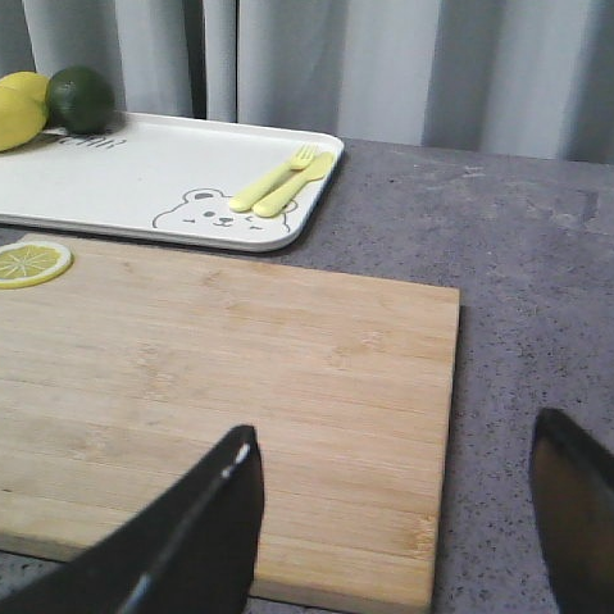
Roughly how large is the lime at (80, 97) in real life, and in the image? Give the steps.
Physical size: about 6.7 cm
Endpoints: (80, 66), (80, 132)
Size in pixels = 132 - 66 = 66 px
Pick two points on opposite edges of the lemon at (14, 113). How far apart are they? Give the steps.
Physical size: about 5.3 cm
Endpoints: (14, 90), (14, 146)
Size in pixels = 146 - 90 = 56 px
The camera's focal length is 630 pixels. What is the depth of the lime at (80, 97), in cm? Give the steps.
Depth = focal length * physical size / size in pixels = 630 * 6.7 / 66 = 64.0 cm
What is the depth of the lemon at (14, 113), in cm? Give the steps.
Depth = focal length * physical size / size in pixels = 630 * 5.3 / 56 = 59.6 cm
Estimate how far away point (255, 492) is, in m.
0.104
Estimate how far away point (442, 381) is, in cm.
35.9
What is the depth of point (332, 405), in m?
0.337
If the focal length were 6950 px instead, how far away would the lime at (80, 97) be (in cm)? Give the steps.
Depth = focal length * physical size / size in pixels = 6950 * 6.7 / 66 = 705.5 cm
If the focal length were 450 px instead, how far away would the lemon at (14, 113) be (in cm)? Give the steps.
Depth = focal length * physical size / size in pixels = 450 * 5.3 / 56 = 42.6 cm
